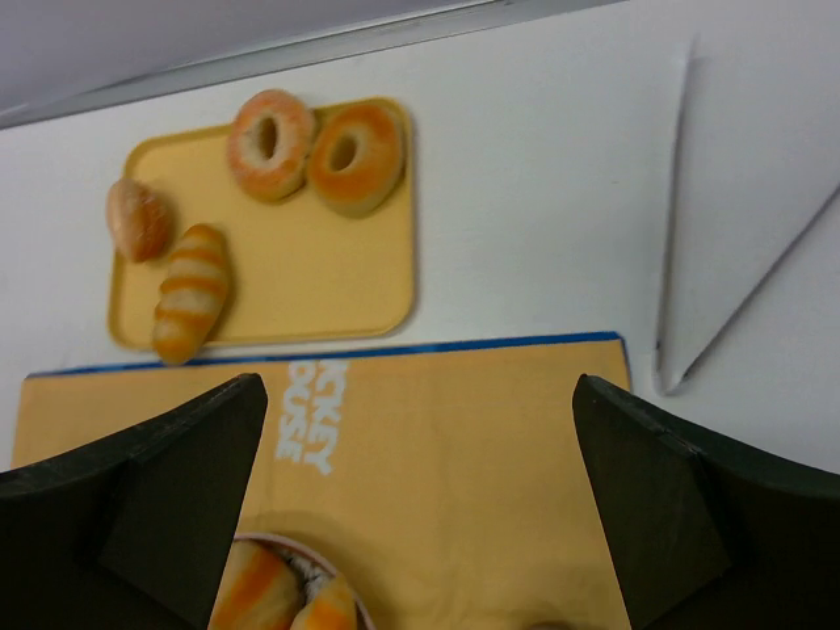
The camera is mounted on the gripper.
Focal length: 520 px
### Which is closer to the end-of-arm tool, the striped croissant-shaped bread at pixel <193, 289> or the braided golden bread roll at pixel <331, 610>?
a: the striped croissant-shaped bread b: the braided golden bread roll
b

### What's the lateral misalignment of the tray at pixel <319, 274> relative to the jaws?
a: left 86 millimetres b: right 86 millimetres
a

### What's the approach distance from the fingertips to the tray at pixel <319, 274>?
a: 123 millimetres b: 241 millimetres c: 475 millimetres
b

